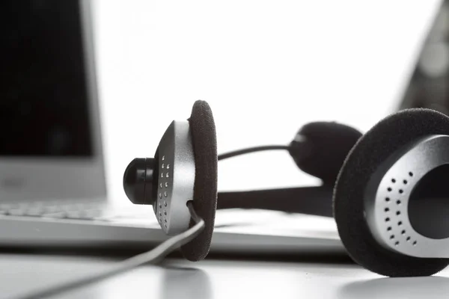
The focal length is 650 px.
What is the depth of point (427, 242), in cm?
21.8
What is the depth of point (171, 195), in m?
0.228
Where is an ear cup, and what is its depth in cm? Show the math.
Pixel: (203, 177)
Opposite edges: (199, 259), (203, 101)
Apparent size = √((203 - 199)² + (259 - 101)²) = 158 px
Physical size ≈ 5.5 cm
Distance from the camera = focal length × physical size / apparent size = 650 × 5.5 / 158 = 22.6 cm
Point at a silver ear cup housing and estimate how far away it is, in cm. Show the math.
Pixel: (175, 179)
Opposite edges: (172, 234), (176, 120)
Apparent size = √((176 - 172)² + (234 - 120)²) = 114 px
Physical size ≈ 4.0 cm
Distance from the camera = focal length × physical size / apparent size = 650 × 4.0 / 114 = 22.8 cm
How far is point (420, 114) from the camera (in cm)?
22.0
